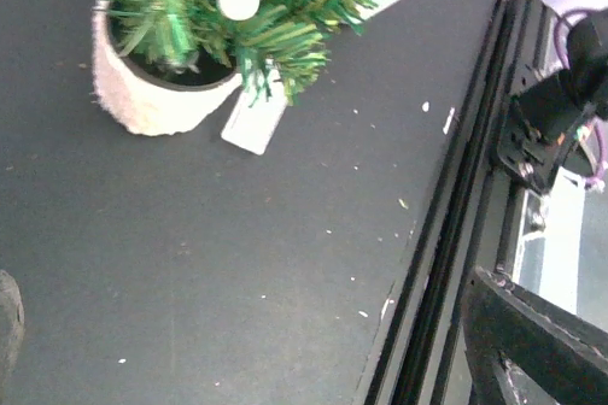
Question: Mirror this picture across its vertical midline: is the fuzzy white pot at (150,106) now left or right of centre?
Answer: right

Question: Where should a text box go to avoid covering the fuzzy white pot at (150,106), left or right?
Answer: right

